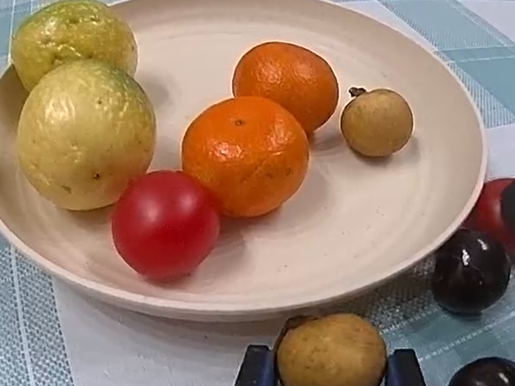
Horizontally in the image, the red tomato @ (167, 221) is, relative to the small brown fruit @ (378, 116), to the left.
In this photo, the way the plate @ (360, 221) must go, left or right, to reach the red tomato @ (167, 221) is left.
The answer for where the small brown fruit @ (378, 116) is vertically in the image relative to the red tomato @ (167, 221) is up.
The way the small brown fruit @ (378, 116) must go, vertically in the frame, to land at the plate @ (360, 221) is down.
